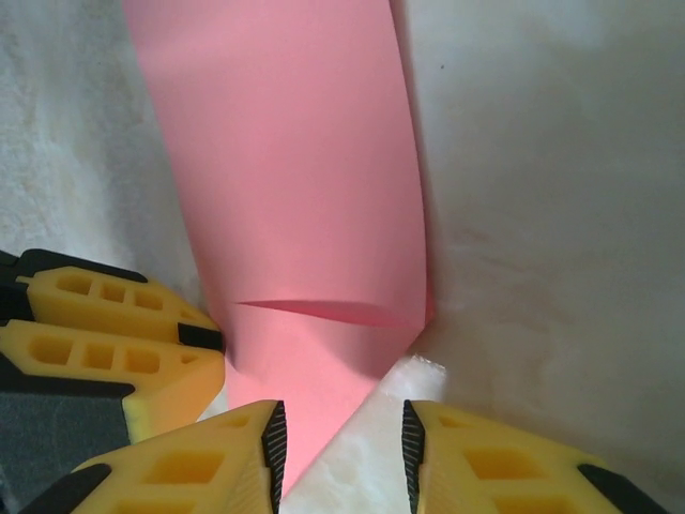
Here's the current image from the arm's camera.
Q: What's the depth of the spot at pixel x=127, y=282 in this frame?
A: 6.0 inches.
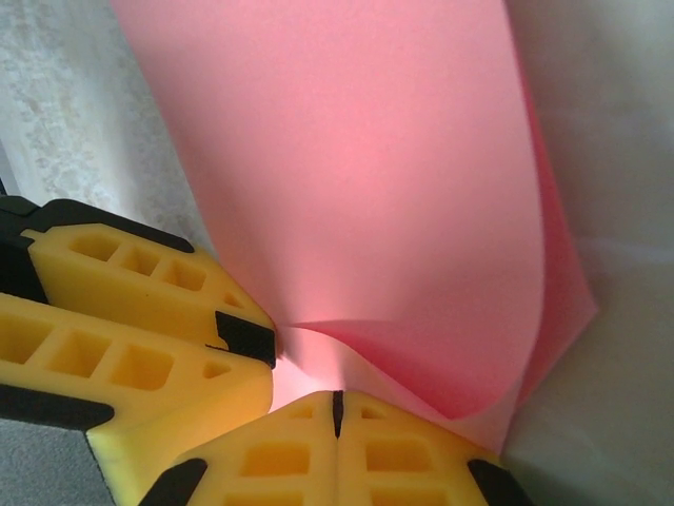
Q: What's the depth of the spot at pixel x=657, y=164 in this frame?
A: 1.5 inches.
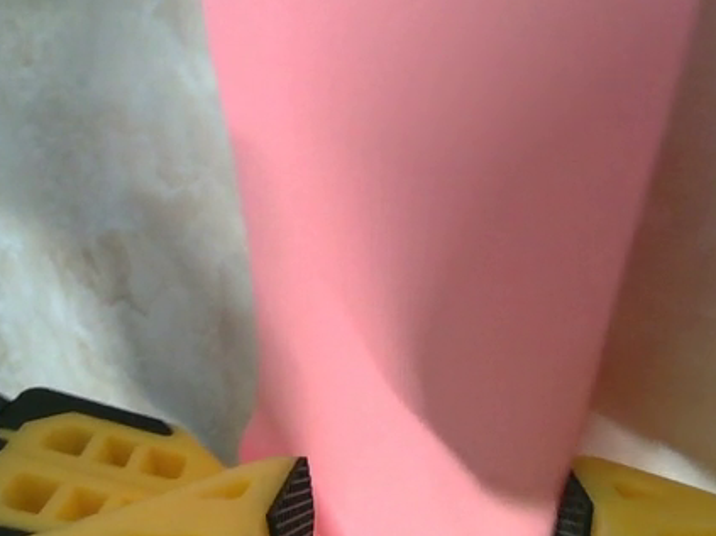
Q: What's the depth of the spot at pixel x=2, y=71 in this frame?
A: 10.1 inches.
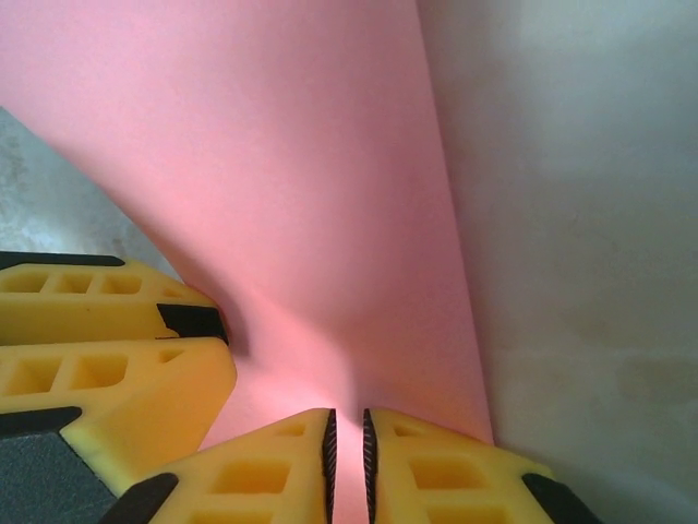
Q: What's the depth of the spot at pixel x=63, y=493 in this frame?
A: 3.3 inches.
